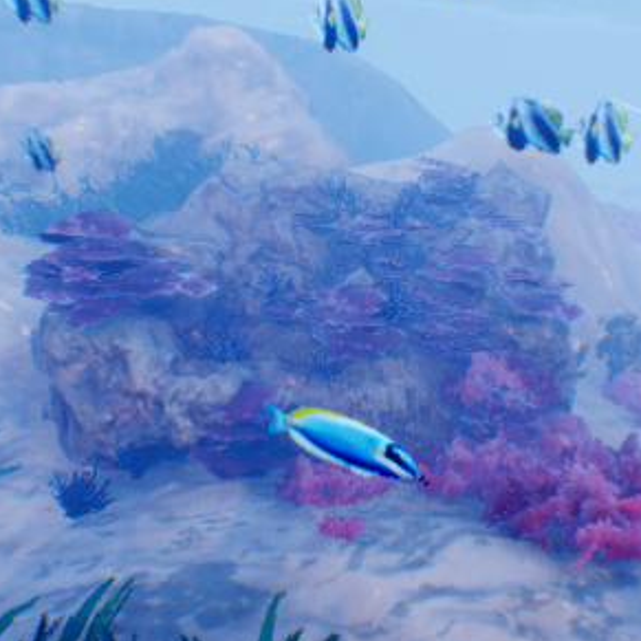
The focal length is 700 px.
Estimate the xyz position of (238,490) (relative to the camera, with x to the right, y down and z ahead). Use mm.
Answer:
(-867, 1823, 8010)

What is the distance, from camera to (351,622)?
4.95 metres

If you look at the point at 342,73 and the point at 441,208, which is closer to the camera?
the point at 441,208

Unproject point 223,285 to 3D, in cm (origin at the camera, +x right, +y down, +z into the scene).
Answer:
(-133, -54, 998)

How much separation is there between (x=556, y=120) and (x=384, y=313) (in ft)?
12.9

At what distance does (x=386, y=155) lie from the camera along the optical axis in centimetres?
2424

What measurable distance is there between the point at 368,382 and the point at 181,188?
22.1 ft

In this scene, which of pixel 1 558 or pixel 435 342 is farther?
pixel 435 342

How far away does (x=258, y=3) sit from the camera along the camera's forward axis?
6291cm

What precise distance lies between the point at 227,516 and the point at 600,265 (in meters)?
10.0

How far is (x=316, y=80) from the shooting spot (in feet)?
78.0

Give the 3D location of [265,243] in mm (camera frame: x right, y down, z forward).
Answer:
(-812, -1224, 10795)

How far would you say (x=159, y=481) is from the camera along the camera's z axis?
8.25m

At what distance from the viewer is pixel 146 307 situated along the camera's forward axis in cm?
934

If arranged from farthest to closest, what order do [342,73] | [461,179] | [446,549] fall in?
[342,73]
[461,179]
[446,549]

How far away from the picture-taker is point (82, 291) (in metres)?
8.33

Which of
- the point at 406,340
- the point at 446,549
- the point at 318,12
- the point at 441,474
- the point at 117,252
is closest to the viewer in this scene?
the point at 318,12

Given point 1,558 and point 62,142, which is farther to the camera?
point 62,142

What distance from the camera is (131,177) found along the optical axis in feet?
47.1

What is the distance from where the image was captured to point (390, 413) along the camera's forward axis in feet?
29.1

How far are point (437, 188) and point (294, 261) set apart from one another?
3.75m

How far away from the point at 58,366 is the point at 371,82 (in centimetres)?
1901

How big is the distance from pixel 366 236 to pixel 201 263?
229 centimetres
